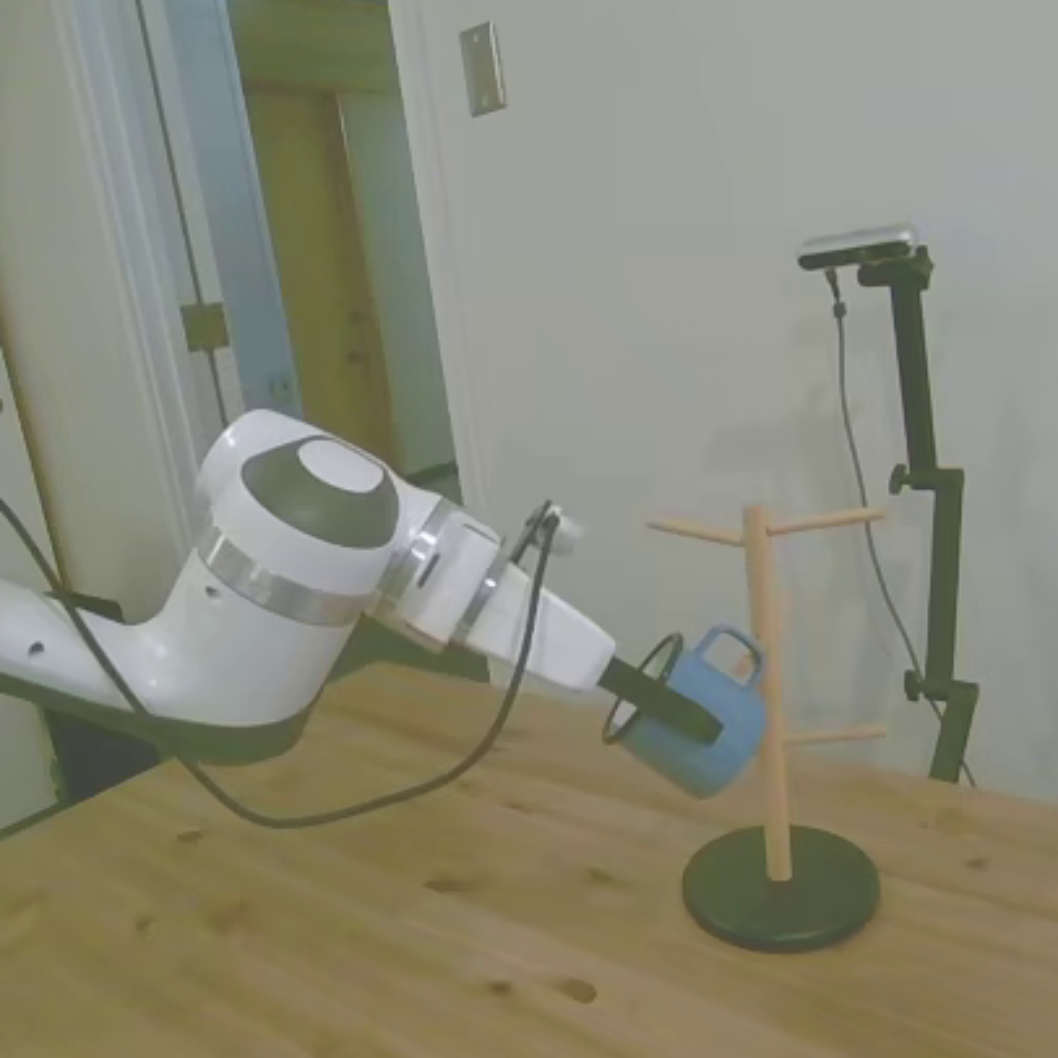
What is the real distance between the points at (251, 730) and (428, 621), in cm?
10.9
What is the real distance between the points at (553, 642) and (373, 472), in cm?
13.4
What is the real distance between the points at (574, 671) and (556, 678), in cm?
1.1
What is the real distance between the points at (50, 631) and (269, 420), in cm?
17.9
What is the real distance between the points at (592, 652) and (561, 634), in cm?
2.0
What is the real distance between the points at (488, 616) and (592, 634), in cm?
5.7
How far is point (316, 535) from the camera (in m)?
0.505
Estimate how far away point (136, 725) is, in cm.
52.6
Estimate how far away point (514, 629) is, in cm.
55.0
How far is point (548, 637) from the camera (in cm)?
54.9
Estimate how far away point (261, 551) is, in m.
0.506
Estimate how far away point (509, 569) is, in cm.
55.9
